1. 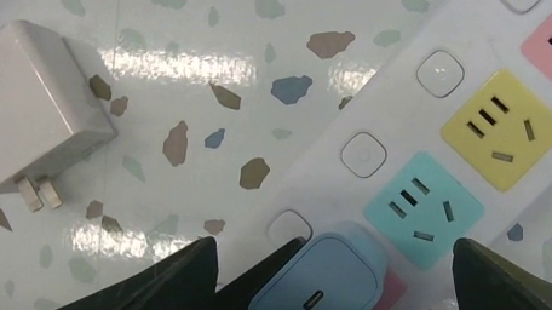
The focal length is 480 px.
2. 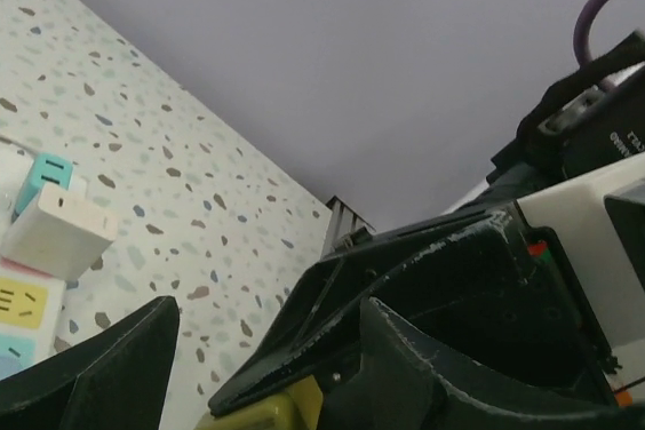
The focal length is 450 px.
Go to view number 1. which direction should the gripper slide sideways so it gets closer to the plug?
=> Left.
